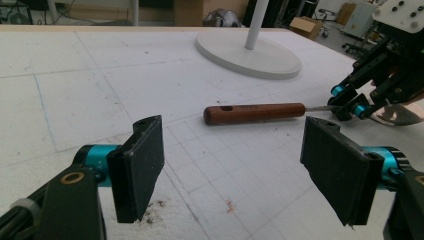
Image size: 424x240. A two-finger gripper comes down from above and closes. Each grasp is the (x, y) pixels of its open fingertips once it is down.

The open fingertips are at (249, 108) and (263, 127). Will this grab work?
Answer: Yes

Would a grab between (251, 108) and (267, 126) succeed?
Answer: Yes

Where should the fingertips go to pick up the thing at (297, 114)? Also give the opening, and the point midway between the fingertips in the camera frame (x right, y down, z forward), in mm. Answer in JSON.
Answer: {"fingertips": [[257, 103], [282, 133]], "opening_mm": 57, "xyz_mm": [67, -3, 256]}

